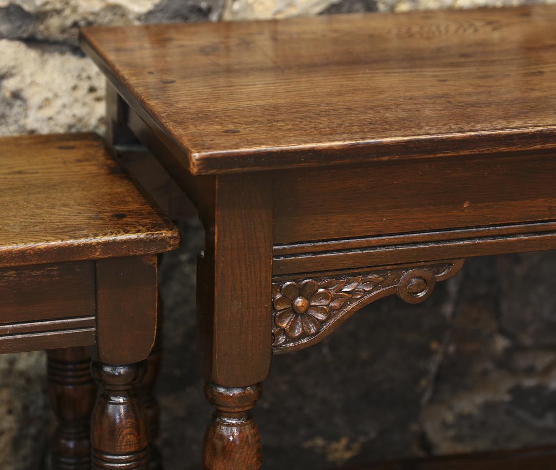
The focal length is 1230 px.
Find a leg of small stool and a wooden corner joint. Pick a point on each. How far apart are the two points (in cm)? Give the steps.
Leg of small stool: at (119, 419), depth ≈ 97.3 cm
Wooden corner joint: at (344, 299), depth ≈ 95.3 cm
Difference in the image plane ≈ 20.1 cm
Depth difference = 97.3 - 95.3 = 2.0 cm
Distance = sqrt(difference in the image plane^2 + depth difference^2) = sqrt(20.1^2 + 2.0^2) = 20.2 cm
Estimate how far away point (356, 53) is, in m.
1.136
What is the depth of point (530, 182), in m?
0.951
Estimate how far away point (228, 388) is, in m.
0.939
